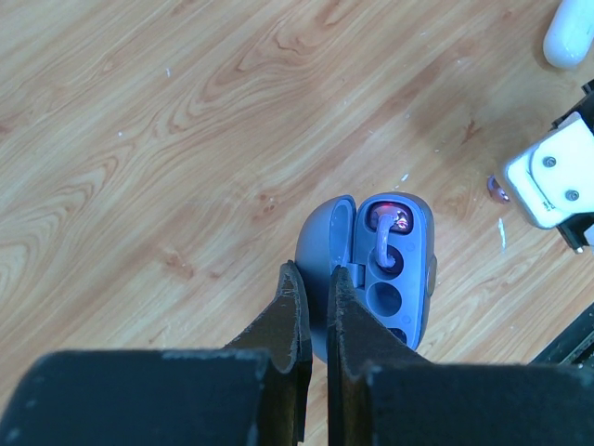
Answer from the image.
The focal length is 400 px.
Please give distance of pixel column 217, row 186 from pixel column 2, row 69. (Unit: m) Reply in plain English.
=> The straight-line distance between pixel column 217, row 186 and pixel column 2, row 69 is 0.192 meters.
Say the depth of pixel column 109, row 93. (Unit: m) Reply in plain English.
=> In camera coordinates, pixel column 109, row 93 has a depth of 0.339 meters.
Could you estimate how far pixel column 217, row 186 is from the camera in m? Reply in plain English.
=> The distance from the camera to pixel column 217, row 186 comes out to 0.345 meters.
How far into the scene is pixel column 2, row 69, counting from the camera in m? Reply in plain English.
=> The camera sees pixel column 2, row 69 at a depth of 0.335 meters.
